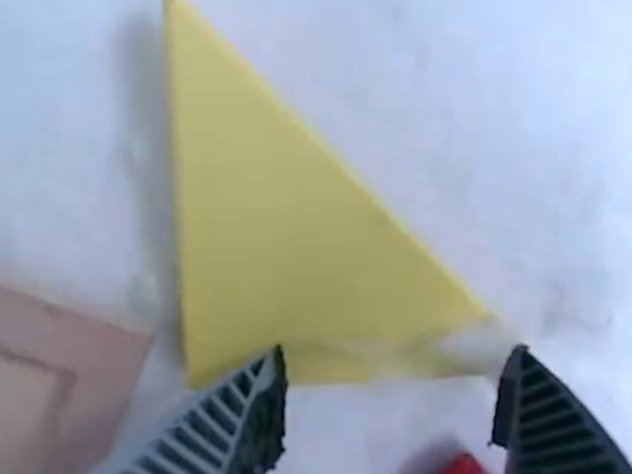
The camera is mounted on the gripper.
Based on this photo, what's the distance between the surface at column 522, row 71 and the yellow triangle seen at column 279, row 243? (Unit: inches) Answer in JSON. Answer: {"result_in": 2.0}
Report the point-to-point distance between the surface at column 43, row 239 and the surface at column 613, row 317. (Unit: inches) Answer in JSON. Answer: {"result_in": 4.1}
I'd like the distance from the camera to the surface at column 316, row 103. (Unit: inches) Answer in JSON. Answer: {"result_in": 4.4}
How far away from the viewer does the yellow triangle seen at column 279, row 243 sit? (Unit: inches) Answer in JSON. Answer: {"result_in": 4.5}
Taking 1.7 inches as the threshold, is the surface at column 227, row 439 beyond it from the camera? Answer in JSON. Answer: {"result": true}
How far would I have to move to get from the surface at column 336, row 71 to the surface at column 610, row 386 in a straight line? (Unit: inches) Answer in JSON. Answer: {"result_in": 3.2}
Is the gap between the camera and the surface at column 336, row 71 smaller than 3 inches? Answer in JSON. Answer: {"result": false}
